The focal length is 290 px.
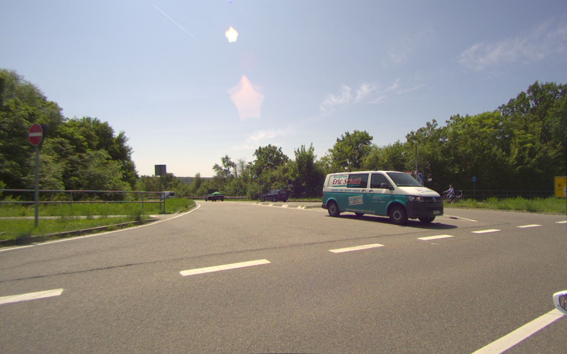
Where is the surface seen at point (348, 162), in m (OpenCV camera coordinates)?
(10.21, -2.68, 47.68)

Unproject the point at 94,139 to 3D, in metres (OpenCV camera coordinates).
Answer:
(-23.73, -4.71, 36.17)

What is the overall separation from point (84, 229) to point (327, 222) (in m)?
7.42

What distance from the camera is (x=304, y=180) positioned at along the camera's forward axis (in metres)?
40.8

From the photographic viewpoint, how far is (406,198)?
32.4 feet

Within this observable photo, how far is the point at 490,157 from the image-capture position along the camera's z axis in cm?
3349

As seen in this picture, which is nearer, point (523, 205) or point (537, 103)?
point (523, 205)

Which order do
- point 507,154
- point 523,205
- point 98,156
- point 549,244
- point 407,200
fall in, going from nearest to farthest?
point 549,244, point 407,200, point 523,205, point 98,156, point 507,154

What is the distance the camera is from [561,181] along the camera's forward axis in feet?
67.0

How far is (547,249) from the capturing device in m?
6.47

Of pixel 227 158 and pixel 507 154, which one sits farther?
pixel 227 158

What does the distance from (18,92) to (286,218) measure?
1180 inches

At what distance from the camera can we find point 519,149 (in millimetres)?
35686

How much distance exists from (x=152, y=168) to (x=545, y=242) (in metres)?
16.7

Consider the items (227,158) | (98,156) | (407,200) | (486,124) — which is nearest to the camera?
(407,200)

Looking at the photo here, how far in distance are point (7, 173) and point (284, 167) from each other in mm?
30769

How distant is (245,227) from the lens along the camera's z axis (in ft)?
29.3

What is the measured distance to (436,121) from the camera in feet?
135

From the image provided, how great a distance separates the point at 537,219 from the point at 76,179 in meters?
34.0

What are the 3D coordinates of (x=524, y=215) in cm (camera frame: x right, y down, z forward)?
(1095, 159, 1333)

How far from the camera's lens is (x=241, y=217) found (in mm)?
11952

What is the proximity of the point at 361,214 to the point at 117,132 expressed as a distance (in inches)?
1532

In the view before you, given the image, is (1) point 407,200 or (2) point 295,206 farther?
(2) point 295,206
